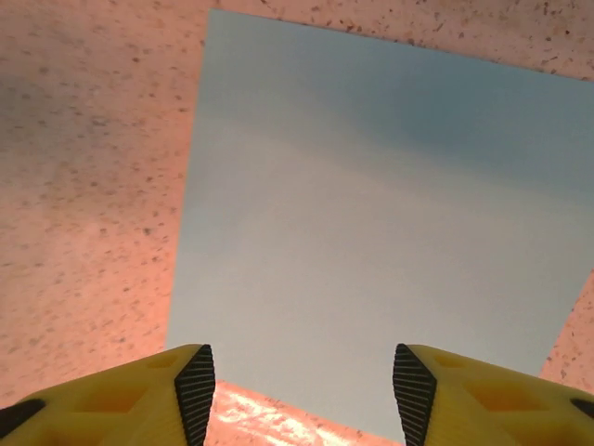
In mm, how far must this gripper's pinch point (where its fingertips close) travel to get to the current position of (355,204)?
92

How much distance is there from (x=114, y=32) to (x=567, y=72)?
0.648ft

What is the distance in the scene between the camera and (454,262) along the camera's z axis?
0.166 meters

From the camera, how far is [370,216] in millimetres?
169

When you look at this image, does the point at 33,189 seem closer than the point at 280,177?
No

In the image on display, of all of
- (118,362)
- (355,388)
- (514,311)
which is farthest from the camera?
(118,362)

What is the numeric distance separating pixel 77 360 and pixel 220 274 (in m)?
0.124

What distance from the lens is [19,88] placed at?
191mm

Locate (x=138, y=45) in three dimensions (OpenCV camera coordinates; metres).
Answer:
(-0.076, -0.086, 0.172)

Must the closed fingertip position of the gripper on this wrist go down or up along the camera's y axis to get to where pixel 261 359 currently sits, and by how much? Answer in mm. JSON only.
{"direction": "down", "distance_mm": 39}

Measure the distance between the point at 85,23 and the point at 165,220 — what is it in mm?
102

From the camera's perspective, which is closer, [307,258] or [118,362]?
[307,258]

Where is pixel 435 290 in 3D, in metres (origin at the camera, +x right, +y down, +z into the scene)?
(0.065, 0.030, 0.171)

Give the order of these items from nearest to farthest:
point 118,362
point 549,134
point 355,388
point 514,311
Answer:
point 549,134
point 514,311
point 355,388
point 118,362

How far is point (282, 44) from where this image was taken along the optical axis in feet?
0.518

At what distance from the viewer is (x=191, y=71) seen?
0.555 feet

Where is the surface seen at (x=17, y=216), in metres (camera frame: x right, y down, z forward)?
(-0.167, -0.006, 0.213)

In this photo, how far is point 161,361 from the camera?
7.8 cm

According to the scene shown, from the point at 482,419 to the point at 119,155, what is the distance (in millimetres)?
192

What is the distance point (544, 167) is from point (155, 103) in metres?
0.178

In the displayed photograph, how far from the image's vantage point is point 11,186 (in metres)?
0.208

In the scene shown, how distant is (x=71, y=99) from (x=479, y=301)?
226mm

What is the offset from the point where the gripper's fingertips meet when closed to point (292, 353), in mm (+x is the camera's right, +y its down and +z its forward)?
(-4, 34, 104)

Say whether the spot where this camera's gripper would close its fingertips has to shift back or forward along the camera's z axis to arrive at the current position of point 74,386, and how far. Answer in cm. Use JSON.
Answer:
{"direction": "back", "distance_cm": 2.6}

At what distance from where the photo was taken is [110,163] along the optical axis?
7.52 inches

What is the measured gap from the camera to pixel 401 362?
0.086 m

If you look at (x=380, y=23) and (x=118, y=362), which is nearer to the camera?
(x=380, y=23)
